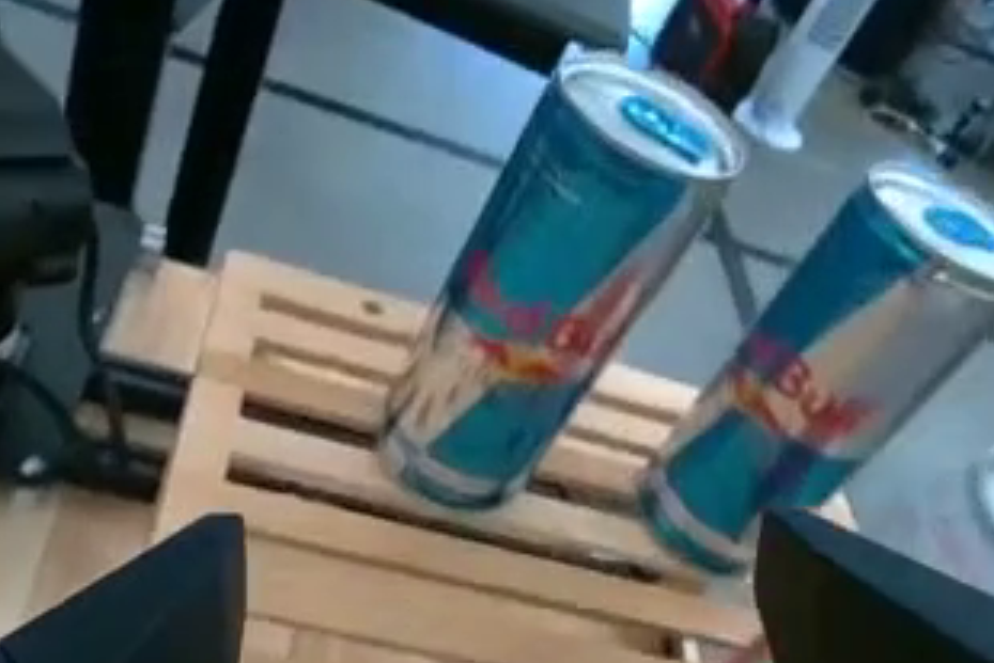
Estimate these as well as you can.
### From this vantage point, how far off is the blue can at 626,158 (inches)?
9.5 in

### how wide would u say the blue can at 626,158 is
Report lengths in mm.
47 mm

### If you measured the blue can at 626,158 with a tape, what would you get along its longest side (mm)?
139 mm

